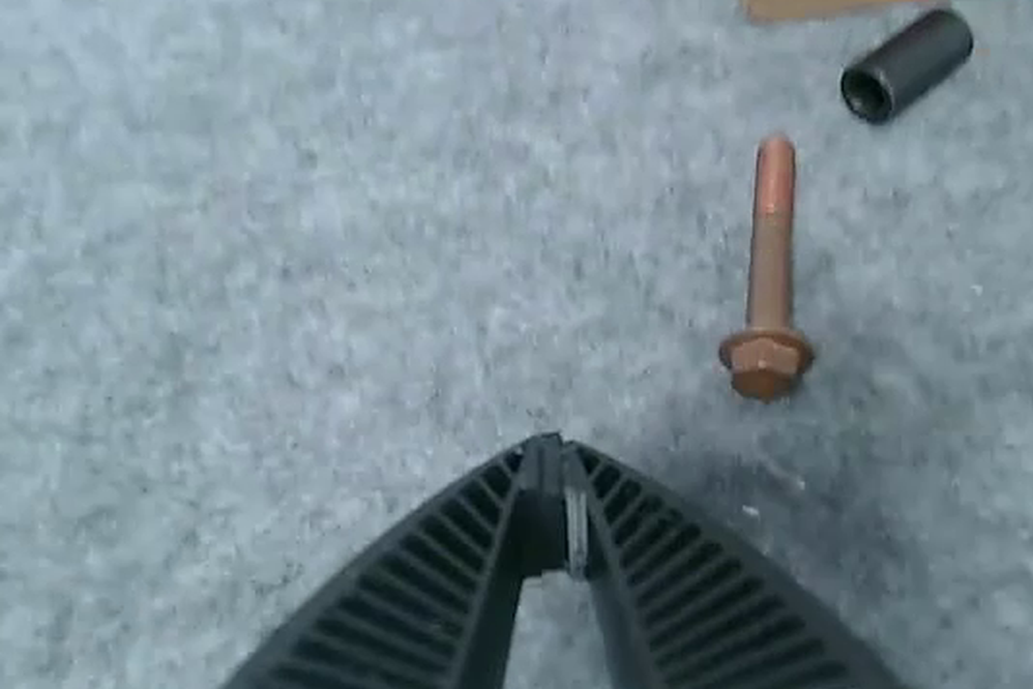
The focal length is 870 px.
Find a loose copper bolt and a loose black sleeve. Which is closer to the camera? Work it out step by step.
Loose copper bolt: pixel (768, 271), depth ≈ 20.4 cm
Loose black sleeve: pixel (906, 64), depth ≈ 22.9 cm
Depths: 20.4 < 22.9
Answer: loose copper bolt
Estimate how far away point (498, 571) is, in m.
0.099
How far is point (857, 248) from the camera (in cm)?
21.8
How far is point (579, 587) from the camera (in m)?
0.179
